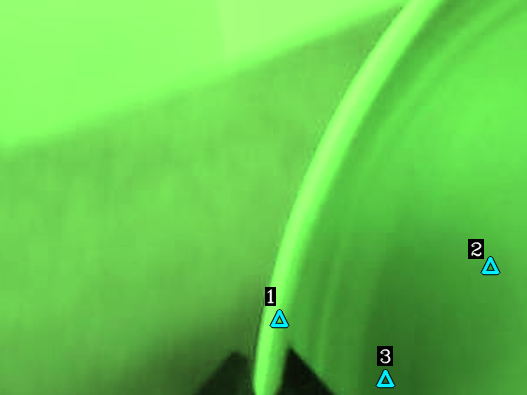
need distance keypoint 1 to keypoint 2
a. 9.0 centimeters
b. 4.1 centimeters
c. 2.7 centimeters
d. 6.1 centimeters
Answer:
d. 6.1 centimeters
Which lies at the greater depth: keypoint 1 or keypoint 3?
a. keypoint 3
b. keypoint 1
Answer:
a. keypoint 3
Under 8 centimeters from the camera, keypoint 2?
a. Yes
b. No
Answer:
b. No
